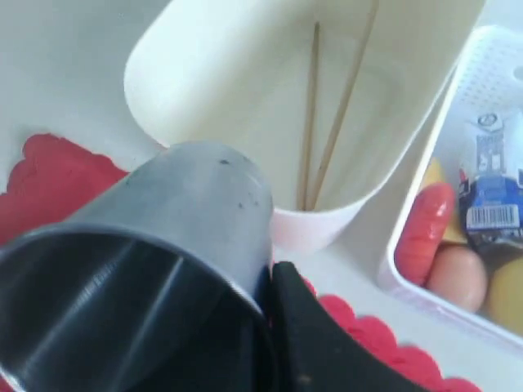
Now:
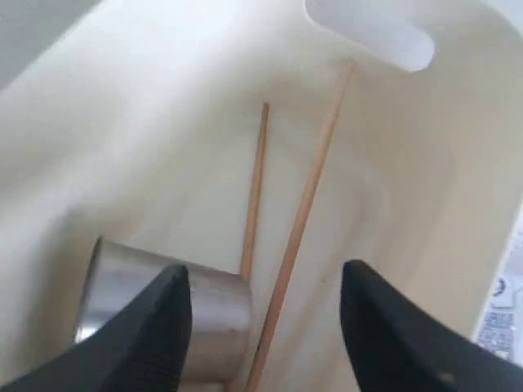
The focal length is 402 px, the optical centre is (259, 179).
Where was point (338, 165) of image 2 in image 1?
[375, 62]
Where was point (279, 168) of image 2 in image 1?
[330, 69]
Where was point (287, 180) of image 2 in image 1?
[337, 76]
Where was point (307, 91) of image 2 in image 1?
[347, 6]
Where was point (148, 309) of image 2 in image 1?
on the gripper
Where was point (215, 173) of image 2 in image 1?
[284, 77]
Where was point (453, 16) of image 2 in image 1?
out of view
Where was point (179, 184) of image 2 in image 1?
[259, 87]
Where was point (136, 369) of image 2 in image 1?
on the gripper
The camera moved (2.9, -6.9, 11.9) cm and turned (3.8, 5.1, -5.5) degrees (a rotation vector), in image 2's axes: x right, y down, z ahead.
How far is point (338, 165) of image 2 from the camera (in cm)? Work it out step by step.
Same point in image 1: (375, 62)
Lens distortion: small
With the camera's turn undone = (375, 62) rotated by (-3.8, -5.1, 5.5) degrees = (345, 102)
Shift in y = 102 - 165 = -63 px
Pixels from centre = 102 - 179 = -77 px
Depth = (focal length × move down - pixels from centre × move ahead) / shift = (402 × (-6.9) - (-77) × 11.9) / (-63) = (-2773.8 - (-916.3)) / (-63) = -1857.5 / (-63) = 29.5 cm
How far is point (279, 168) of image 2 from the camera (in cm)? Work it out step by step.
Same point in image 1: (330, 69)
Lens distortion: small
With the camera's turn undone = (330, 69) rotated by (-3.8, -5.1, 5.5) degrees = (301, 104)
Shift in y = 104 - 168 = -64 px
Pixels from centre = 104 - 179 = -75 px
Depth = (focal length × move down - pixels from centre × move ahead) / shift = (402 × (-6.9) - (-75) × 11.9) / (-64) = (-2773.8 - (-892.5)) / (-64) = -1881.3 / (-64) = 29.4 cm
